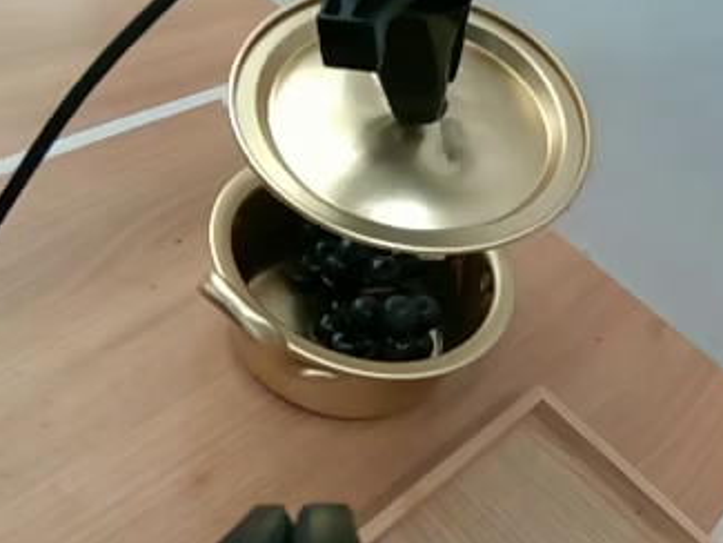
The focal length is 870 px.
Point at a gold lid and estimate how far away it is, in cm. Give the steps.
Position in the image: (468, 183)
Edge pixels: (232, 116), (587, 140)
Apparent size = sqrt((587 - 232)^2 + (140 - 116)^2) = 356 px
True size: about 16.7 cm
Depth = focal length * true size / apparent size = 870 * 16.7 / 356 = 40.8 cm
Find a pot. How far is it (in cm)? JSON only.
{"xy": [254, 230], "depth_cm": 49.2}
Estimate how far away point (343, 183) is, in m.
0.382
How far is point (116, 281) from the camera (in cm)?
48.9
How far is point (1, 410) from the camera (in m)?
0.416
